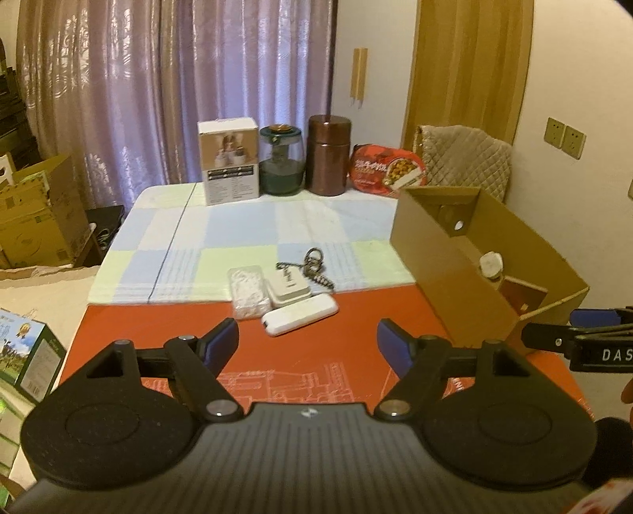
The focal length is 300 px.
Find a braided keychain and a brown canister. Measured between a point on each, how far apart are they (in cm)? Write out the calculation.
Braided keychain: pixel (311, 268), depth ≈ 50.0 cm
Brown canister: pixel (328, 133), depth ≈ 65.1 cm
Difference across the image ≈ 30.7 cm
Depth difference = 65.1 − 50.0 = 15.1 cm
Straight-line distance = √(difference across the image² + depth difference²) = √(30.7² + 15.1²) = 34.2 cm
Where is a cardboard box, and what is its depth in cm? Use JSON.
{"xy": [436, 245], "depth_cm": 42.3}
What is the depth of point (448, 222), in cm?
58.7
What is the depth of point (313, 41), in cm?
123.5
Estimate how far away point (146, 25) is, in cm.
96.4
